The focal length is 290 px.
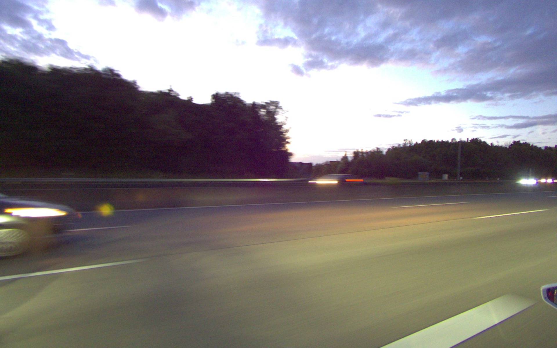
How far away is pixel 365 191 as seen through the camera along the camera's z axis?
18.5 meters

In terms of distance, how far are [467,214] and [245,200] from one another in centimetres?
960

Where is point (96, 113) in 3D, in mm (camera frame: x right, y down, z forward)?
(-20601, -6694, 31975)

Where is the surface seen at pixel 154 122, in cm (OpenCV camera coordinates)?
(-1571, -645, 3552)

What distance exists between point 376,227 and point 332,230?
1514mm

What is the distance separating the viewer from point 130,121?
3393 centimetres

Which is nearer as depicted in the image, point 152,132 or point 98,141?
point 98,141

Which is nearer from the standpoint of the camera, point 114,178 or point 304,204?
point 304,204

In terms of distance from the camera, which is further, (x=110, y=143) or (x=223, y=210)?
(x=110, y=143)

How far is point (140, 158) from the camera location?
35.8 m

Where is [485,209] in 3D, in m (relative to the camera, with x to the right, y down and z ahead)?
(9.52, 1.48, 13.25)

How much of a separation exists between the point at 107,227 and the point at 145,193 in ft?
14.8

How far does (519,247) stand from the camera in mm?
6126

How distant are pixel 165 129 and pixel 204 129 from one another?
7.19 metres

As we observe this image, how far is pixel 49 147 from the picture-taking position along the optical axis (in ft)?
98.6

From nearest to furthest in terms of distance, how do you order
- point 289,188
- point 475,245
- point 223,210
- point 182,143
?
point 475,245, point 223,210, point 289,188, point 182,143

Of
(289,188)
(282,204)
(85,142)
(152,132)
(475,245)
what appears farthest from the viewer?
(152,132)

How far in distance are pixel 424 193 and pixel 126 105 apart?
33.1 metres

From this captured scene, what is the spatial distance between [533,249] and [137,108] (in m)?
45.4

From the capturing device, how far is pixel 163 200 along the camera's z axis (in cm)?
1233

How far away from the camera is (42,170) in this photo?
30.3 m

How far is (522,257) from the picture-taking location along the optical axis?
17.8ft

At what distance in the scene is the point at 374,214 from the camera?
10.9 metres
